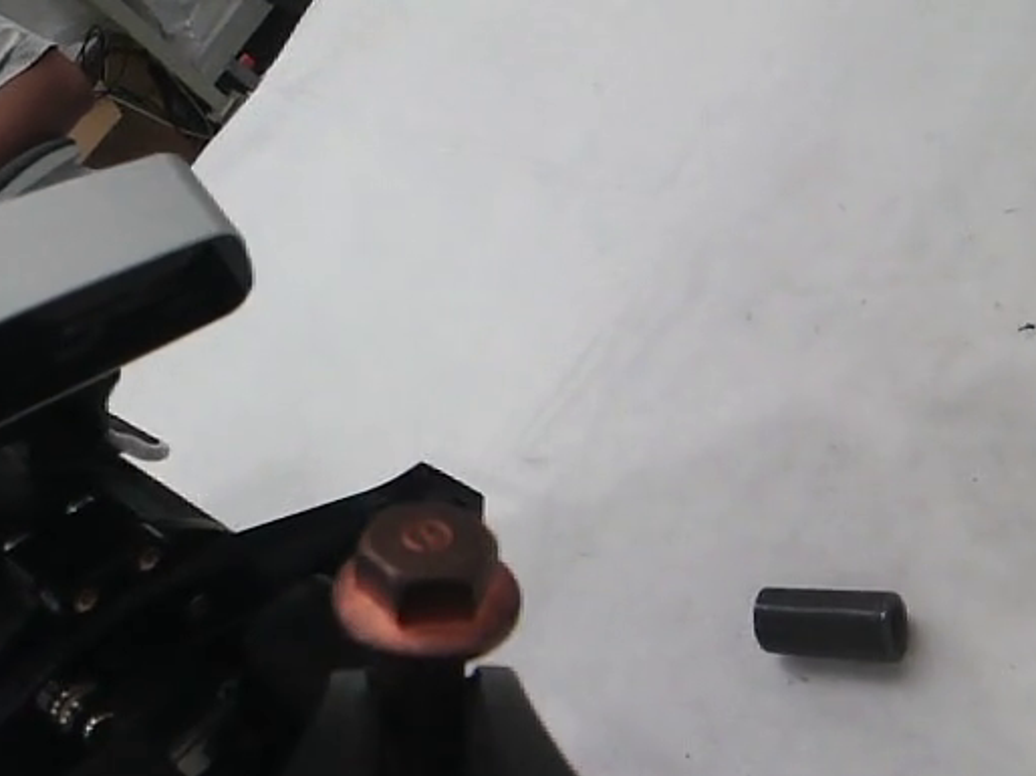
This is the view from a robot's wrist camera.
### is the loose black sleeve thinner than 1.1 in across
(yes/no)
Yes.

